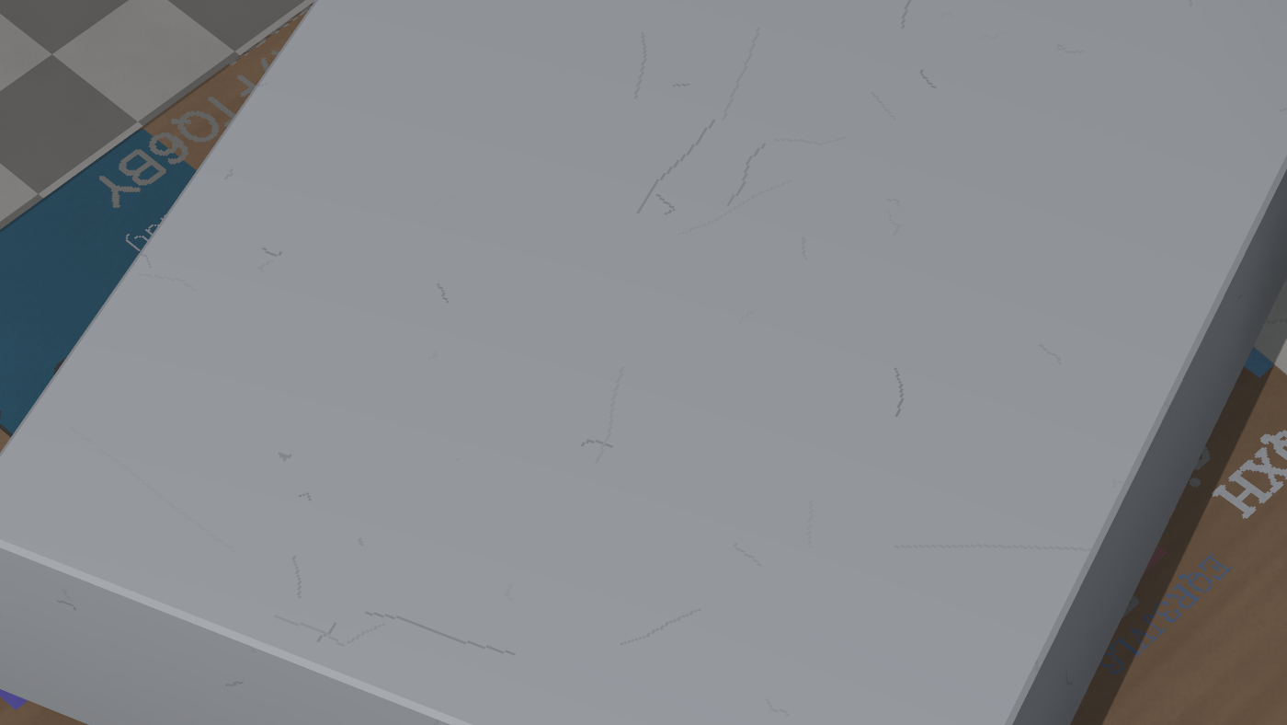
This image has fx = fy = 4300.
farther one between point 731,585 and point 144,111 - Point 144,111.
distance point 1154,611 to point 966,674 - 6.5cm.
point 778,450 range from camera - 61.5cm.
